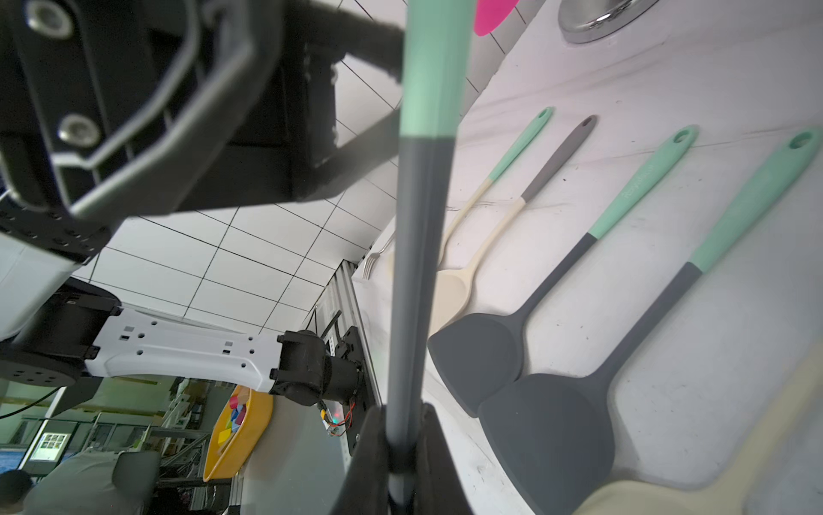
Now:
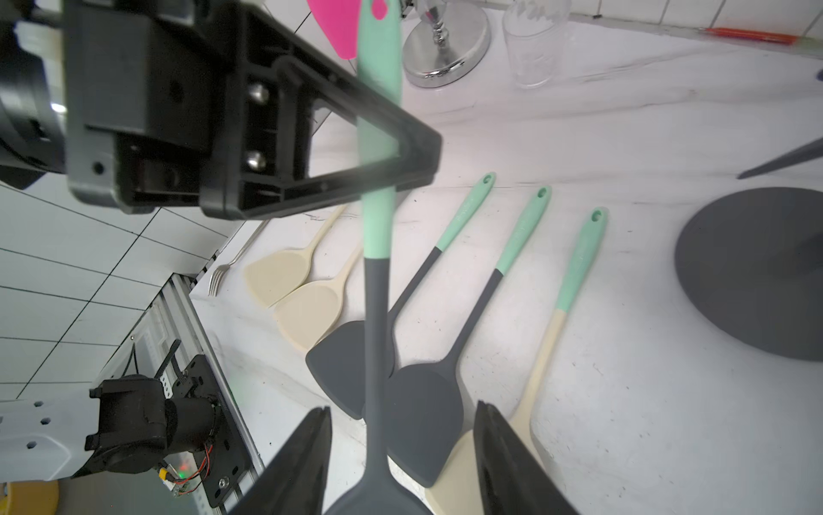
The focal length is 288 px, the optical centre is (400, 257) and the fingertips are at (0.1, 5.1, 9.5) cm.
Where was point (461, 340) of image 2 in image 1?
[619, 357]
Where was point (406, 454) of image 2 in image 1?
[528, 476]
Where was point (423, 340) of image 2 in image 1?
[563, 348]
